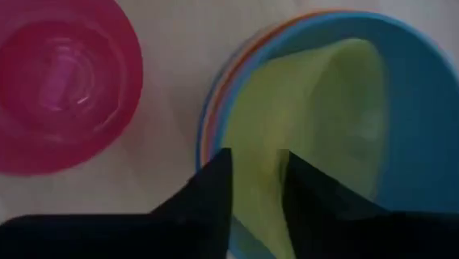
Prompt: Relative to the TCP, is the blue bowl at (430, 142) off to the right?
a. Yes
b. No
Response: a

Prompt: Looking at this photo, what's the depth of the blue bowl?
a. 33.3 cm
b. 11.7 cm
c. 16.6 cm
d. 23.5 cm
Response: c

